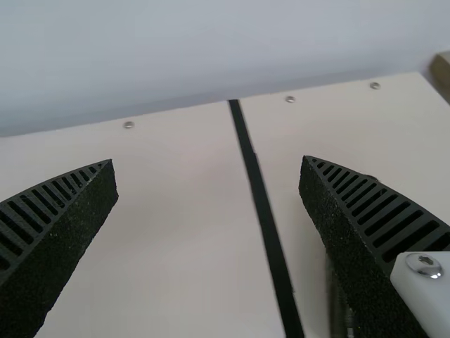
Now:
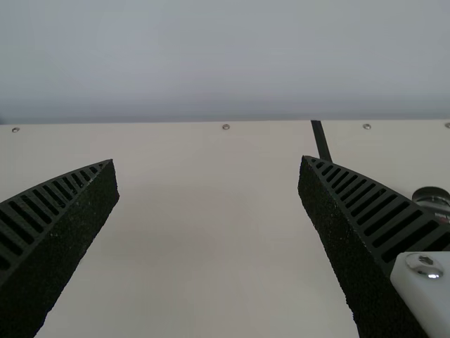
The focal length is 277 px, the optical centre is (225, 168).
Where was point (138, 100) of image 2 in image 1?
[15, 105]
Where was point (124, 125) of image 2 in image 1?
[3, 141]
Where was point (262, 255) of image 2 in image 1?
[183, 290]
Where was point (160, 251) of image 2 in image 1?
[58, 312]
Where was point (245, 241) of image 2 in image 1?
[162, 276]
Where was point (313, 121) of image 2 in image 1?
[230, 101]
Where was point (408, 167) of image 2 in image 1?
[339, 143]
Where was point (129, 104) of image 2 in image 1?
[3, 112]
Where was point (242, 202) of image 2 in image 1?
[156, 223]
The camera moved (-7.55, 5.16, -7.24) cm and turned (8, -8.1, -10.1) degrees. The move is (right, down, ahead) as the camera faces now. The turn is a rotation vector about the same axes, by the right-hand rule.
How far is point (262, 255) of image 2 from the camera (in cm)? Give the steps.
Match in image 1: (183, 290)
Lens distortion: small
With the camera's turn undone = (183, 290) rotated by (-8, 8.1, 10.1) degrees = (195, 330)
Disparity in y = 330 − 255 = 75 px
Pixels from centre = 330 − 168 = 162 px
Depth = (focal length × move down − pixels from centre × move ahead) ÷ disparity = (277 × 5.16 − 162 × (-7.24)) ÷ 75 = (1429.32 − (-1172.88)) ÷ 75 = 2602.2 ÷ 75 = 34.7 cm
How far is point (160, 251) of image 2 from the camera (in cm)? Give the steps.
Match in image 1: (58, 312)
Lens distortion: small
With the camera's turn undone = (58, 312) rotated by (-8, 8.1, 10.1) degrees = (72, 322)
Disparity in x = 72 − 160 = -88 px
Pixels from centre = 72 − 225 = -153 px
Depth = (focal length × move right − pixels from centre × move ahead) ÷ disparity = (277 × (-7.55) − (-153) × (-7.24)) ÷ (-88) = (-2091.35 − 1107.72) ÷ (-88) = -3199.07 ÷ (-88) = 36.4 cm
